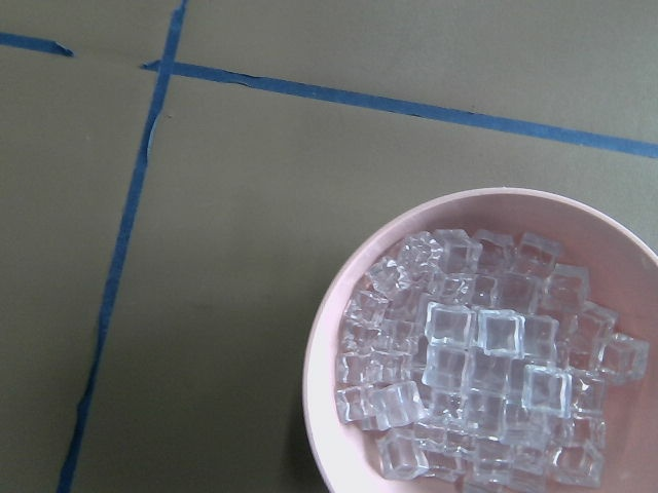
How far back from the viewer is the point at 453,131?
351mm

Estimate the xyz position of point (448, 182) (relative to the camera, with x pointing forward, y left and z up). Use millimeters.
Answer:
(348, -87, 46)

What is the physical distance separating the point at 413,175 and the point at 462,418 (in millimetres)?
170

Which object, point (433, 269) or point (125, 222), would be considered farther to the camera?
point (125, 222)

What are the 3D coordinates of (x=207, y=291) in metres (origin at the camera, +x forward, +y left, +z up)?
(0.351, 0.091, -0.034)

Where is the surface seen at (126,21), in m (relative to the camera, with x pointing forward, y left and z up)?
(0.368, 0.158, 0.174)

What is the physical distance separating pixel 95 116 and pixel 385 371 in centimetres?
28.6

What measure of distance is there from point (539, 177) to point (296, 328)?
0.682 feet

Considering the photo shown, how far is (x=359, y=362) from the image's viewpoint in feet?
0.962

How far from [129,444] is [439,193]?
0.291m

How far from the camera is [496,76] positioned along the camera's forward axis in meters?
0.352

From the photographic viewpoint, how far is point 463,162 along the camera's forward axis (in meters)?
0.349

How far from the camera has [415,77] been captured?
1.165 feet

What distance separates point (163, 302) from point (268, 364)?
90 mm

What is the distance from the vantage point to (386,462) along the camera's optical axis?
11.41 inches

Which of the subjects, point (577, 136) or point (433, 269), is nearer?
point (433, 269)

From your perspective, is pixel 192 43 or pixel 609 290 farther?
pixel 192 43

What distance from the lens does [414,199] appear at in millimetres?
348

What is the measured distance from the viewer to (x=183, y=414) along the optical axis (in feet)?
1.131

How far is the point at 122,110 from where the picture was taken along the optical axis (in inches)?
14.28

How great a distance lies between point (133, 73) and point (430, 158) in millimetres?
235
